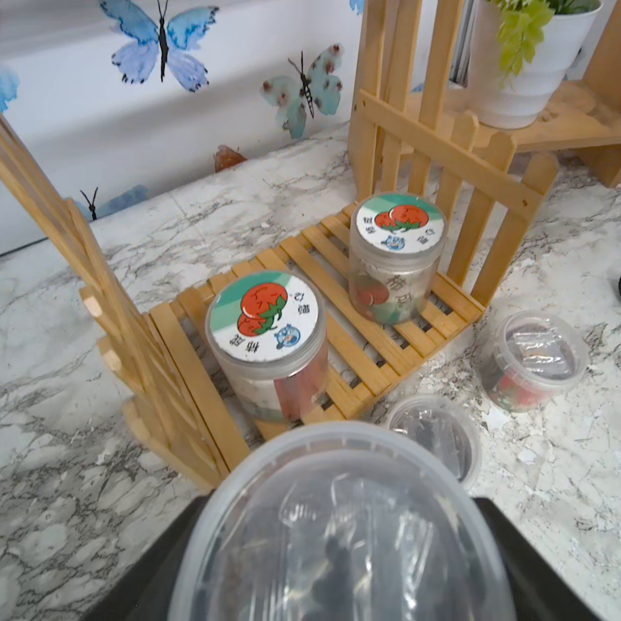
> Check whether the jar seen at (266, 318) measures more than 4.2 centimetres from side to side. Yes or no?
Yes
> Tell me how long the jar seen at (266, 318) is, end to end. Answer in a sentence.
Measured along its longest side, the jar seen at (266, 318) is about 10.9 centimetres.
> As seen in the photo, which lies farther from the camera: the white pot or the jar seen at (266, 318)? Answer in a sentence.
Of the white pot and the jar seen at (266, 318), the one sitting further away is the white pot.
